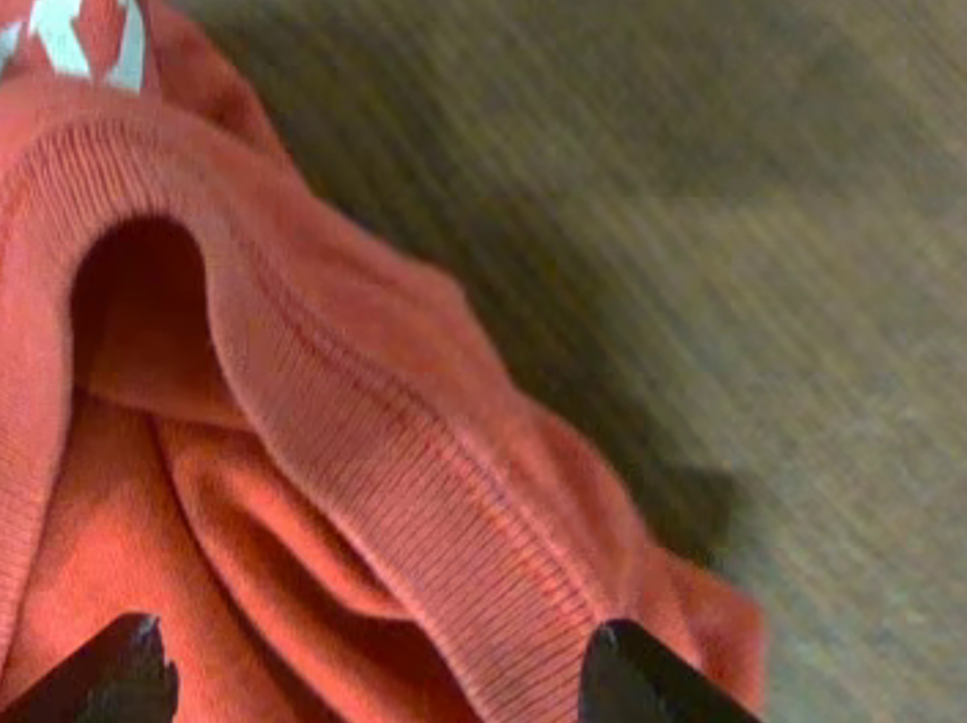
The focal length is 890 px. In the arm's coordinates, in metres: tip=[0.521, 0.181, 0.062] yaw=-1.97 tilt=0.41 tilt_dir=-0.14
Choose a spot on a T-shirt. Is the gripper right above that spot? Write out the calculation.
T-shirt: at (6, 382)
Going straight down, the gripper lands at: (385, 612)
Error right in the image ≈ -0.049 m
Error up in the image ≈ 0.028 m
Image right, in the arm's axes = (cos(yaw), sin(yaw)) = (cos(-1.97), sin(-1.97)) = (-0.389, -0.921)
Image up, in the arm's axes = (-sin(yaw), cos(yaw)) = (0.921, -0.389)
Move = error right × image right + error up × image up = -0.049 × (-0.389, -0.921) + 0.028 × (0.921, -0.389) = (0.045, 0.034) m
New position = tip + move = (0.521, 0.181) + (0.045, 0.034) = (0.566, 0.215) m
Length of the move = √(0.045² + 0.034²) = 0.056 m
Lined up (within 0.02 m)? 0.056 ≥ 0.02, so no
